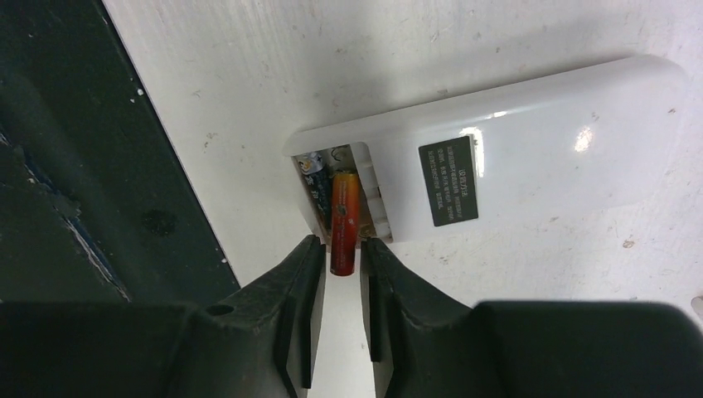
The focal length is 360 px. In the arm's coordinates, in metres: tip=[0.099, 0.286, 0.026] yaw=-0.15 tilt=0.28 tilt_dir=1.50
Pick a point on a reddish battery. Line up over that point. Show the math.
Reddish battery: at (345, 184)
Going straight down, the gripper lands at: (341, 242)
Gap right in the image ≈ 0.002 m
Gap up in the image ≈ 0.029 m
Image right, in the arm's axes = (cos(yaw), sin(yaw)) = (cos(-0.15), sin(-0.15)) = (0.989, -0.149)
Image up, in the arm's axes = (-sin(yaw), cos(yaw)) = (0.149, 0.989)
Move = gap right × image right + gap up × image up = 0.002 × (0.989, -0.149) + 0.029 × (0.149, 0.989) = (0.006, 0.028) m
New position = tip + move = (0.099, 0.286) + (0.006, 0.028) = (0.105, 0.314) m
Distance to move = √(0.006² + 0.028²) = 0.029 m
Lined up to begin with (within 0.02 m)? 0.029 ≥ 0.02, so no
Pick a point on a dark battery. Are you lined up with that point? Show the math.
Dark battery: at (311, 163)
Going straight down, the gripper lands at: (341, 242)
Gap right in the image ≈ -0.010 m
Gap up in the image ≈ 0.036 m
Image right, in the arm's axes = (cos(yaw), sin(yaw)) = (cos(-0.15), sin(-0.15)) = (0.989, -0.149)
Image up, in the arm's axes = (-sin(yaw), cos(yaw)) = (0.149, 0.989)
Move = gap right × image right + gap up × image up = -0.010 × (0.989, -0.149) + 0.036 × (0.149, 0.989) = (-0.005, 0.037) m
New position = tip + move = (0.099, 0.286) + (-0.005, 0.037) = (0.094, 0.323) m
Distance to move = √((-0.005)² + 0.037²) = 0.037 m
Lined up (within 0.02 m)? 0.037 ≥ 0.02, so no
